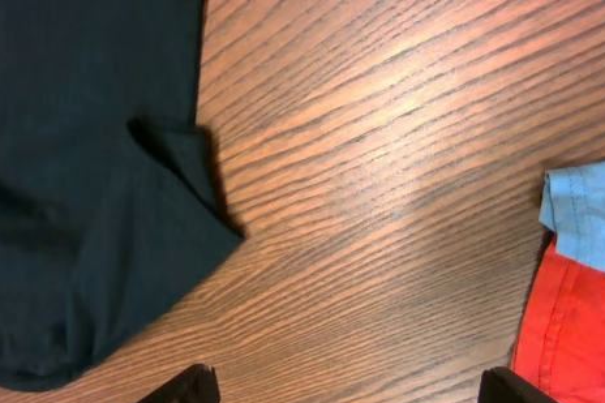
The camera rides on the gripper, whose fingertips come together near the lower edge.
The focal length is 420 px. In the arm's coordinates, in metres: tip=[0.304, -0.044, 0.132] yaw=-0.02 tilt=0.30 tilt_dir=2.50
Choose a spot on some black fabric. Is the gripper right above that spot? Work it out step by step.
Black fabric: at (82, 235)
Spot straight below the gripper: (411, 234)
Error right in the picture ~ -0.226 m
Error up in the picture ~ -0.019 m
Picture right, in the arm's axes = (cos(yaw), sin(yaw)) = (cos(-0.02), sin(-0.02)) = (1.000, -0.020)
Picture up, in the arm's axes = (-sin(yaw), cos(yaw)) = (0.020, 1.000)
Move = error right * picture right + error up * picture up = -0.226 * (1.000, -0.020) + (-0.019) * (0.020, 1.000) = (-0.226, -0.014) m
Target = tip + move = (0.304, -0.044) + (-0.226, -0.014) = (0.078, -0.058) m
Distance to move = sqrt((-0.226)**2 + (-0.014)**2) = 0.226 m
Lined up (within 0.02 m)? 0.226 >= 0.02, so no
